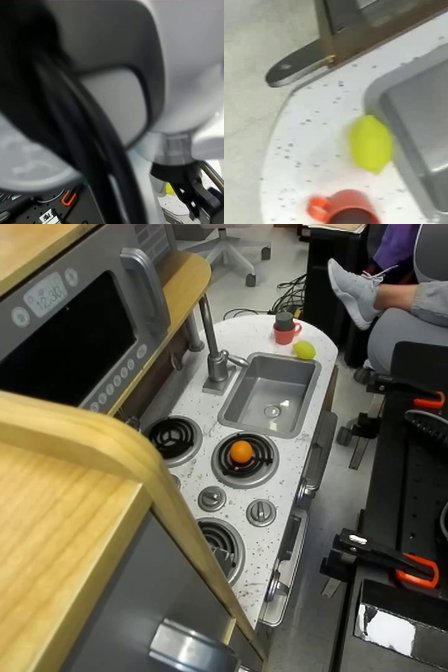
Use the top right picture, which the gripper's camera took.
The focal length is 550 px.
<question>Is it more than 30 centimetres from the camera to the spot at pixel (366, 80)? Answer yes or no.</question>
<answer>Yes</answer>
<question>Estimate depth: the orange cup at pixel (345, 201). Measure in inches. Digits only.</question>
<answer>22.4</answer>
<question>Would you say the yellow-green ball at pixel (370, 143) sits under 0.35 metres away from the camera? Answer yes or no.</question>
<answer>No</answer>
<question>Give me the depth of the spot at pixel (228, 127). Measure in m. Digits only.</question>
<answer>1.175</answer>
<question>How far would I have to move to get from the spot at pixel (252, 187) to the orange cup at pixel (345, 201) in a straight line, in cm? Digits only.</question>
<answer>70.8</answer>
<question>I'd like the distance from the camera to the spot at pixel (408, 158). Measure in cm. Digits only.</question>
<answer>56.5</answer>
